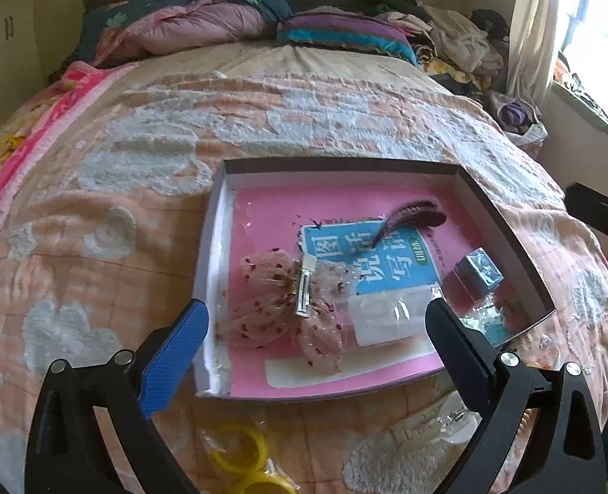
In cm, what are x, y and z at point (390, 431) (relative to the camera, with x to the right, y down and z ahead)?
(5.9, 13.2, 15.1)

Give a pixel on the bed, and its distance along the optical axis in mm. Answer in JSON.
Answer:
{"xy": [272, 126], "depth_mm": 384}

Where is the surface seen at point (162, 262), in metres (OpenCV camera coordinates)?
(-0.126, 0.015, 0.217)

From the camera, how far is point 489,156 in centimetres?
41.5

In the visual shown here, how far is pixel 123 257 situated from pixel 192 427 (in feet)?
0.538

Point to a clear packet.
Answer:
(390, 313)

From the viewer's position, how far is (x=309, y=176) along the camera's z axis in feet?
0.947

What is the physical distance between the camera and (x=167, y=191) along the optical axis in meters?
0.275

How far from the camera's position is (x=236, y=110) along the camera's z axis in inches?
16.04

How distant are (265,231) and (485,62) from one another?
183.3 cm

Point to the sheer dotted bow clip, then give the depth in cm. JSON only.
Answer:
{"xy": [292, 300], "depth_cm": 17.6}

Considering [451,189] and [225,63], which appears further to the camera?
[225,63]

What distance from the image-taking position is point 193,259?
22.3 cm

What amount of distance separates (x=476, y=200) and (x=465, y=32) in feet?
5.392

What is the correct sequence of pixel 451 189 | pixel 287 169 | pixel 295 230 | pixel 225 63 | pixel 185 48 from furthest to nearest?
pixel 185 48
pixel 225 63
pixel 451 189
pixel 287 169
pixel 295 230

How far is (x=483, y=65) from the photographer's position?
110.5 cm

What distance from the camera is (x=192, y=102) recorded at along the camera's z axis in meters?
0.420

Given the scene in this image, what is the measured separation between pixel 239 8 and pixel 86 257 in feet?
3.804

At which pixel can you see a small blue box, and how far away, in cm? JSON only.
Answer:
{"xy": [481, 270], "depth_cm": 20.7}

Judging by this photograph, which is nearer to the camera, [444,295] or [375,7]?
[444,295]

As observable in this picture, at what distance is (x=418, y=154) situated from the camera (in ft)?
1.225
